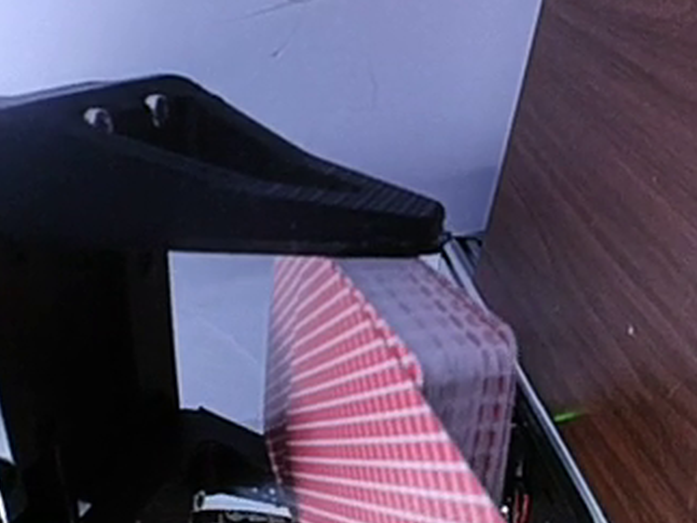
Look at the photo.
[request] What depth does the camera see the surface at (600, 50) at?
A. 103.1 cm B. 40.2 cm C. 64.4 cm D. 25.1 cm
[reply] B
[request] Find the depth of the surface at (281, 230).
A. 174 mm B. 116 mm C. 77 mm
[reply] B
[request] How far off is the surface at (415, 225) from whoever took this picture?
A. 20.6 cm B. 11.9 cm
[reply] B
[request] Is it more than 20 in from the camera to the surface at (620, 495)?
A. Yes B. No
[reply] B
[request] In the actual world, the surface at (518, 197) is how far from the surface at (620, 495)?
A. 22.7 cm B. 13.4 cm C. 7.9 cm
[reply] A
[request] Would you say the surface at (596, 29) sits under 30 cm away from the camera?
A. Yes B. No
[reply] B
